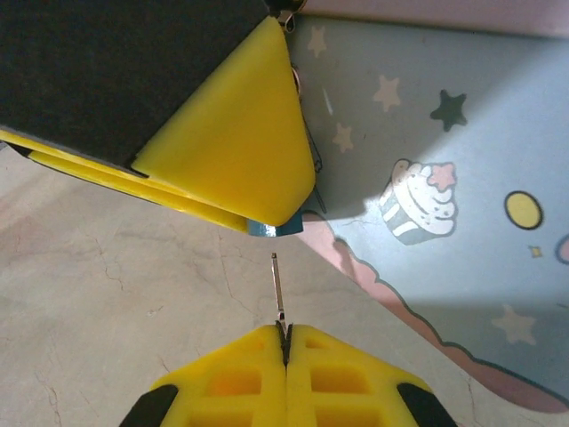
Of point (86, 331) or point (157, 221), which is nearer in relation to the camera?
point (86, 331)

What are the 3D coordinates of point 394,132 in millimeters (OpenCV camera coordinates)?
(24, -17, 72)

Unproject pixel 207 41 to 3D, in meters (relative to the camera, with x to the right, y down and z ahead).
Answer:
(-0.012, -0.029, 0.057)

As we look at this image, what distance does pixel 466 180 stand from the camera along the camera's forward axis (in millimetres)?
59

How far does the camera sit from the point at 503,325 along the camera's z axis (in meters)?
0.06

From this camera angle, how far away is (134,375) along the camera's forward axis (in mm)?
185

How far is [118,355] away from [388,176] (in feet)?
0.63

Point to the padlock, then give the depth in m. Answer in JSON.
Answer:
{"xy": [272, 229], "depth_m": 0.086}

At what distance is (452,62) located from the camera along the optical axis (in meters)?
0.06

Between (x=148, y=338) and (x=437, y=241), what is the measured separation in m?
0.18

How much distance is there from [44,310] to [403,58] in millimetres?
287

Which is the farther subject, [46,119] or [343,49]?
[343,49]

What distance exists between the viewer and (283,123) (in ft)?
0.23

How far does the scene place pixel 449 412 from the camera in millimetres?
123

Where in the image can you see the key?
(277, 289)

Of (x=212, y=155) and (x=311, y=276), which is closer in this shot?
(x=212, y=155)

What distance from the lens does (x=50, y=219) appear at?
335 mm

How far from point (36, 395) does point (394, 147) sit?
24.5cm

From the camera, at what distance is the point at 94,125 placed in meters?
0.05
